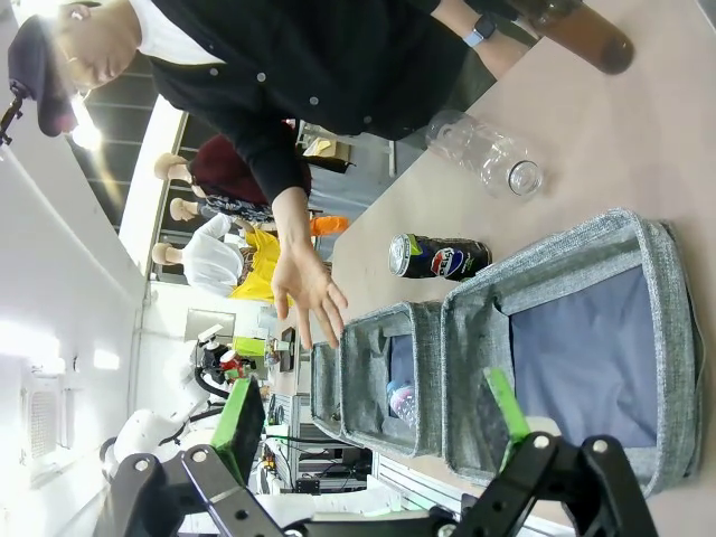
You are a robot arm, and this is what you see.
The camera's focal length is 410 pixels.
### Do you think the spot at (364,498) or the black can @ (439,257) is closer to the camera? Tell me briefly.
The black can @ (439,257) is closer to the camera.

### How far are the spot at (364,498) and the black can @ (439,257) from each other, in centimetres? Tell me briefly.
Around 77.0 centimetres.

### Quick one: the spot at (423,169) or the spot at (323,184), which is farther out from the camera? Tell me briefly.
The spot at (323,184) is the more distant one.

